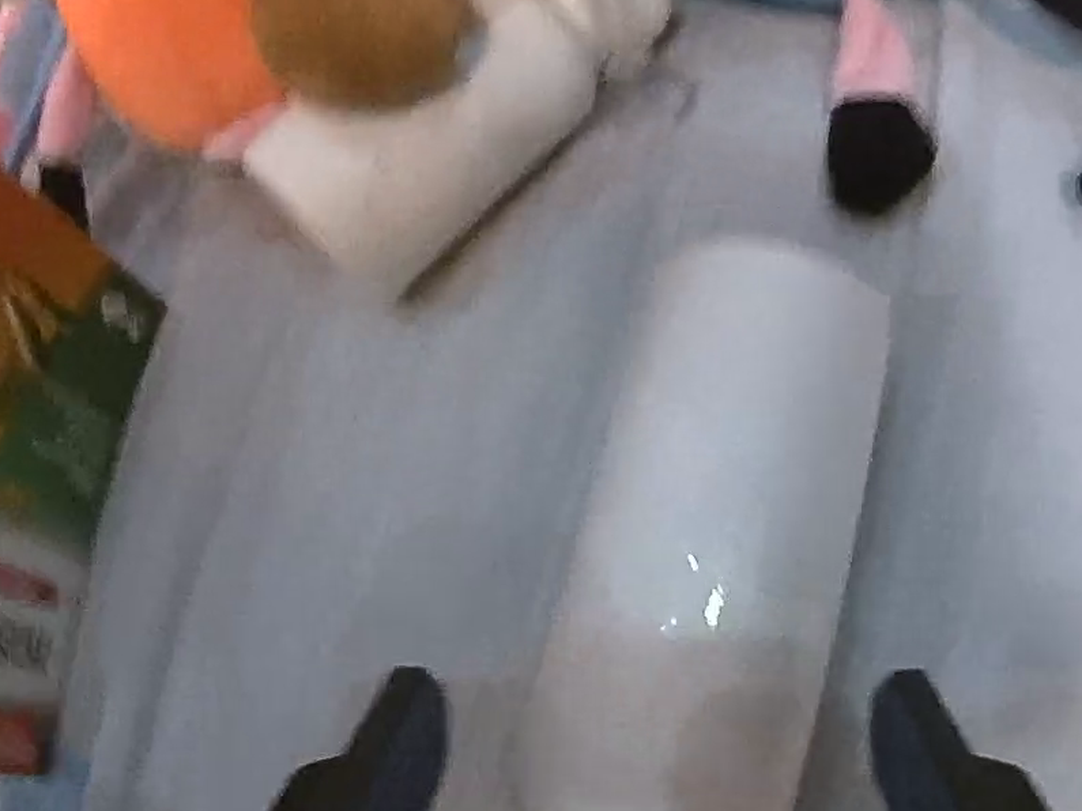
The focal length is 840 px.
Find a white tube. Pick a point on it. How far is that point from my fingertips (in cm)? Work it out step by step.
Where the fingertips would meet: pixel (665, 693), depth ≈ 12.9 cm
White tube: pixel (664, 739), depth ≈ 11.4 cm
Forward = object depth - fingertip depth = 11.4 - 12.9 = -1.5 cm
Right of the fingertips ≈ 0.0 cm
Down from the fingertips ≈ 0.3 cm
Total distance = sqrt(forward^2 + right^2 + down^2) = sqrt((-1.5)^2 + 0.0^2 + 0.3^2) = 1.5 cm
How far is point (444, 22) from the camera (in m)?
0.135
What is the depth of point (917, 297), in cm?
16.7
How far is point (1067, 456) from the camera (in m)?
0.150
